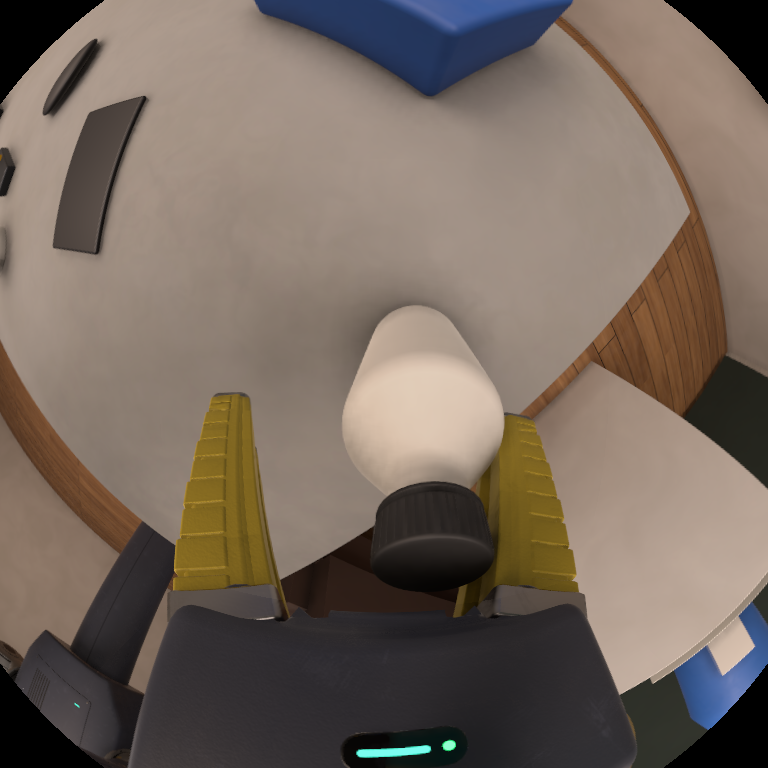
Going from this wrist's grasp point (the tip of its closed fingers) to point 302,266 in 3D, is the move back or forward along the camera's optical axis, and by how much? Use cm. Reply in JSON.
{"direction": "forward", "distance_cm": 5.5}

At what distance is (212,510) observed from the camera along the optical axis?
0.062 metres

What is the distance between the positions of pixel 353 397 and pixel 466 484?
0.173 ft

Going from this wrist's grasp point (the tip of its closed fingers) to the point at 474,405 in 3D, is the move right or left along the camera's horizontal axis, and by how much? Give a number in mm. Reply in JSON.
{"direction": "right", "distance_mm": 36}

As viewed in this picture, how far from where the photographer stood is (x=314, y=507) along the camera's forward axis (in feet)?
0.965

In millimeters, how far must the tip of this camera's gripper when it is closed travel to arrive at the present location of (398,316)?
81

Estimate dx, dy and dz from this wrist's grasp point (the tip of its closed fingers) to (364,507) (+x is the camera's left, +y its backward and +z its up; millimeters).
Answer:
(16, -151, -107)

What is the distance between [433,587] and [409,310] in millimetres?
162

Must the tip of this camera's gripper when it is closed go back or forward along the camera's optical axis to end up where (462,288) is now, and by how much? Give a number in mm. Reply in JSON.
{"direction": "forward", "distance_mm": 65}

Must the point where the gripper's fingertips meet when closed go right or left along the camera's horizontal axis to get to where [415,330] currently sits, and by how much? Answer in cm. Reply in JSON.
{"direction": "right", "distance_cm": 2.1}

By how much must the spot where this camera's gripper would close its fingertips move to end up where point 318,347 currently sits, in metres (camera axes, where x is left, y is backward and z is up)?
(0.047, -0.080, 0.058)

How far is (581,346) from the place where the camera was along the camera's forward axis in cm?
22.9

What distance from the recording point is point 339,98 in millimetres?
142

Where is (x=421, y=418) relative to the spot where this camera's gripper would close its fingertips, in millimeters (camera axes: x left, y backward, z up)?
(-17, 54, 18)

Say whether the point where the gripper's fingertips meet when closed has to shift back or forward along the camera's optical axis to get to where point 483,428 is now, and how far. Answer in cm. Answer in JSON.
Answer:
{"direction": "back", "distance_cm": 5.0}

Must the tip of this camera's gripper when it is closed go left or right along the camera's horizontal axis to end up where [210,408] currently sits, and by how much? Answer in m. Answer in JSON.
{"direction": "left", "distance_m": 0.070}

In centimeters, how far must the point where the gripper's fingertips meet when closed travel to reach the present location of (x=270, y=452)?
16.5

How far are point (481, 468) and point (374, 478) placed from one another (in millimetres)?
38

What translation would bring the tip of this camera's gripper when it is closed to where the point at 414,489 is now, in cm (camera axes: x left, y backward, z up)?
(-1.3, 7.4, 0.2)

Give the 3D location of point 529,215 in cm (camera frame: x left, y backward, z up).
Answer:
(-11.8, -18.4, 13.7)
